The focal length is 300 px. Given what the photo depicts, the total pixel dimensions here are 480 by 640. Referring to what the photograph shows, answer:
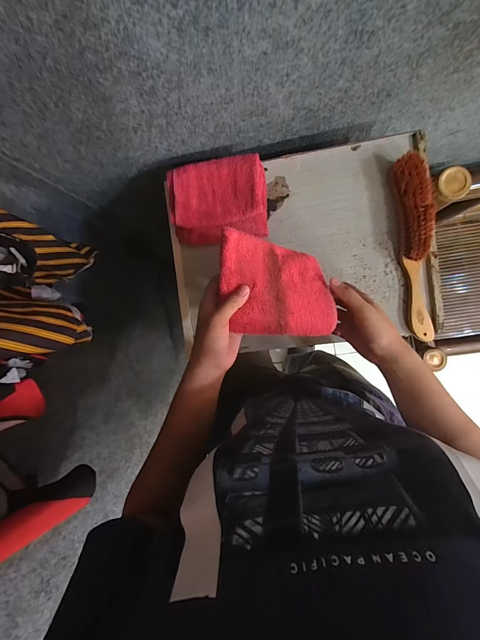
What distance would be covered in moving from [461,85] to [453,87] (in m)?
0.012

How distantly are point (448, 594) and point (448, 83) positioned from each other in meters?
0.567

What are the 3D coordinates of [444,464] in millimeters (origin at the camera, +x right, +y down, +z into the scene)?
(154, 109, 223)

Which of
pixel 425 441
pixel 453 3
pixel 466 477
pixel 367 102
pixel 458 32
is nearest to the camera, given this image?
pixel 466 477

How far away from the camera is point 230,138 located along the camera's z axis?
460 mm

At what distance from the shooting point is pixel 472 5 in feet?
0.998

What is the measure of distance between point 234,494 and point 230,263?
23.2 cm

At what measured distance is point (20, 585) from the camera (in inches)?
15.49

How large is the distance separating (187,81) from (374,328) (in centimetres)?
36.0

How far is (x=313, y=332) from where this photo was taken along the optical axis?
36.7 cm

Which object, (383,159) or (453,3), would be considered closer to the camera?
(453,3)

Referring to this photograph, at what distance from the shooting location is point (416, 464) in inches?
8.82

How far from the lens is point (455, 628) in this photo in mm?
143

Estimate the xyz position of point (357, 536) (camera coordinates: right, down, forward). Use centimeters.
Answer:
(7.5, 13.7, 18.8)

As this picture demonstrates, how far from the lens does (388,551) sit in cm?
17.6

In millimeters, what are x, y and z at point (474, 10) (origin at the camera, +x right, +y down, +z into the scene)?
(243, -322, 309)

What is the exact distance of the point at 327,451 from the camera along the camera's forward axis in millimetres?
249

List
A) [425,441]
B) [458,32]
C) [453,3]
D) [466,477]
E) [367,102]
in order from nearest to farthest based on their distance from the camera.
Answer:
[466,477] < [425,441] < [453,3] < [458,32] < [367,102]

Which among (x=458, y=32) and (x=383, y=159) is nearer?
(x=458, y=32)

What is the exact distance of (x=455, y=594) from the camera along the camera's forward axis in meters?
0.156

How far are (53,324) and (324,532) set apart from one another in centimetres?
28.6

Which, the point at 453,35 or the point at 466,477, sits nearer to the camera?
the point at 466,477

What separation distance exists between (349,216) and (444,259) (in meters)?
0.744
